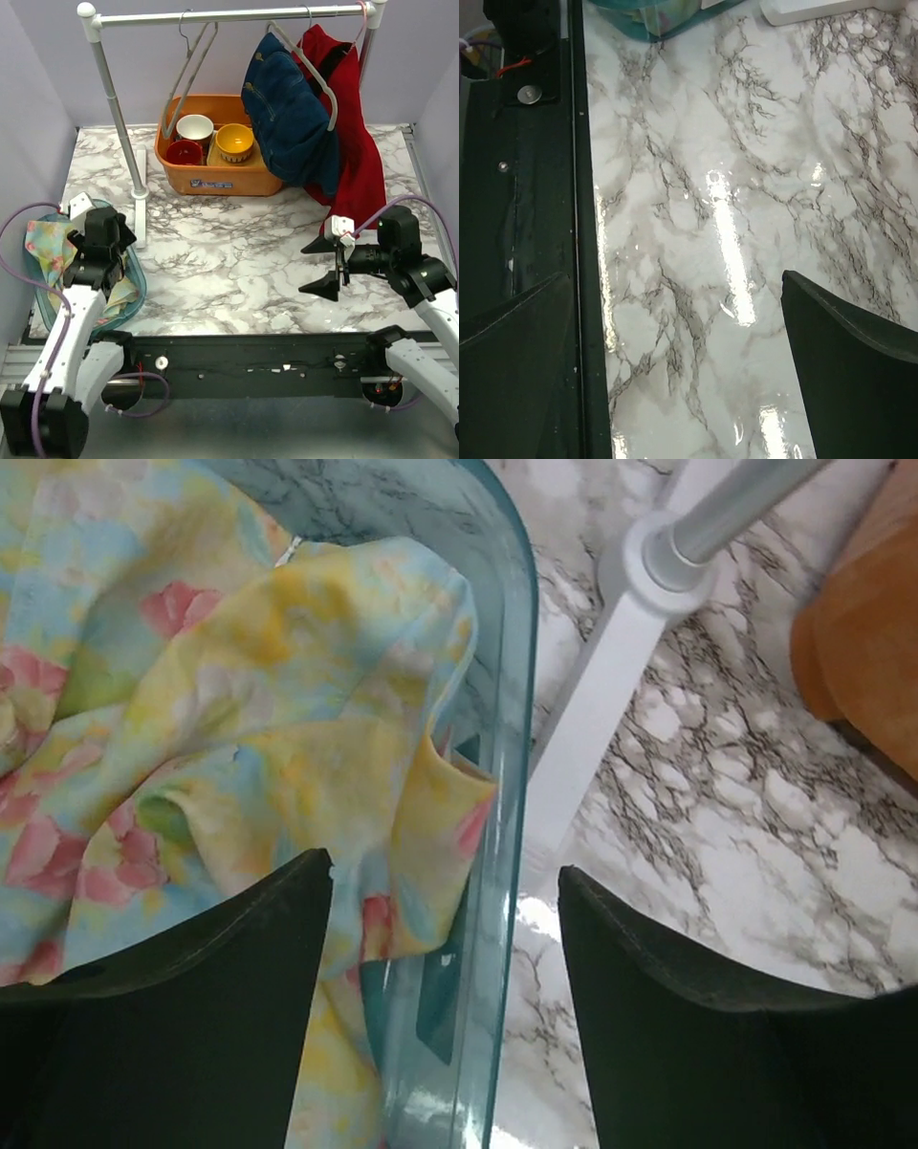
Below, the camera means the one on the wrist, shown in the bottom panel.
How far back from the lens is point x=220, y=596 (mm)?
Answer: 244
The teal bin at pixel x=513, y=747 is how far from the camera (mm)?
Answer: 207
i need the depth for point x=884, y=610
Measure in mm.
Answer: 262
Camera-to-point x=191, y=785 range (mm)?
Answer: 194
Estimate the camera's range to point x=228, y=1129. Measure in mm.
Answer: 90
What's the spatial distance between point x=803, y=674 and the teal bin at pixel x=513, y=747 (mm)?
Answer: 220
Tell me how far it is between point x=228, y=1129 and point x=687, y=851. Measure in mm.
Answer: 272
